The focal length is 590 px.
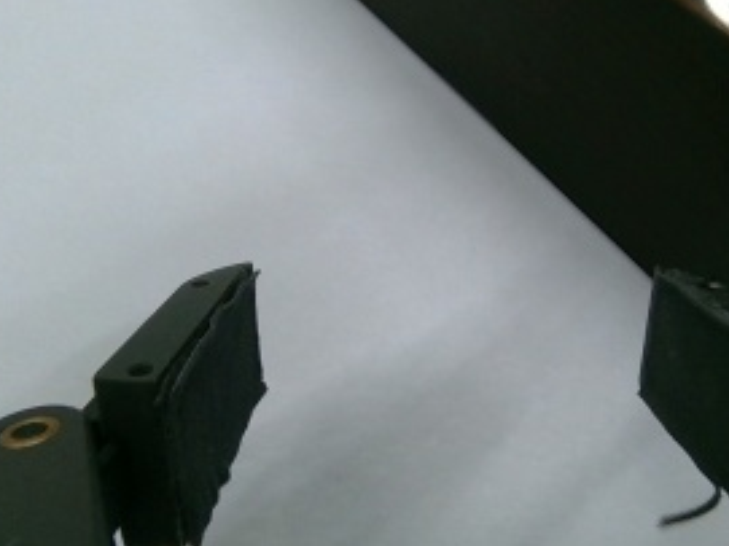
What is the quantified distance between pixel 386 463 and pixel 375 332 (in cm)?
3.0

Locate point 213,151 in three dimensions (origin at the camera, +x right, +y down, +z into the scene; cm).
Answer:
(-4.0, -3.3, 16.1)

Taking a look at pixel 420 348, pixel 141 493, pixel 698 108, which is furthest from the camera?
pixel 420 348

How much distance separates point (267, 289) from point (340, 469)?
4.5 centimetres

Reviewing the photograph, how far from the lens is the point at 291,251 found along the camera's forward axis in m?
0.146

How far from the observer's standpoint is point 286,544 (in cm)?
11.4

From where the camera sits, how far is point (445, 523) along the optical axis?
116 mm

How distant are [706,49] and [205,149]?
0.121 meters

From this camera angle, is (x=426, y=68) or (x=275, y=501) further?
(x=426, y=68)

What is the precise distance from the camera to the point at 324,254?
5.75 inches

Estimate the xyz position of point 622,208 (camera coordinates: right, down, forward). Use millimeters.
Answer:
(64, -16, 141)

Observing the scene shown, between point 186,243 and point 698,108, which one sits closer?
point 698,108

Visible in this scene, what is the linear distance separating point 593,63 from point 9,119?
0.499 ft

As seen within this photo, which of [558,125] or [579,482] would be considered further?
[558,125]

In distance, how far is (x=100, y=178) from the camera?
6.10 inches

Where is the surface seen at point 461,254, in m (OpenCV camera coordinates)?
(0.025, -0.005, 0.148)

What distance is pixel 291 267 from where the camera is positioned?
14.4 centimetres

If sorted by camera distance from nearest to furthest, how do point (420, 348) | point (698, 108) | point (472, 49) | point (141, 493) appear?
point (141, 493), point (698, 108), point (420, 348), point (472, 49)

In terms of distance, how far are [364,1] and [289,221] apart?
0.296 feet

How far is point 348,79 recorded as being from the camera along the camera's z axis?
0.177m

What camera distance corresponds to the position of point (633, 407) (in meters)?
0.129

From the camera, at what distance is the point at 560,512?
11.8 cm

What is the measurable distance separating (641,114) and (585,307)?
47 mm
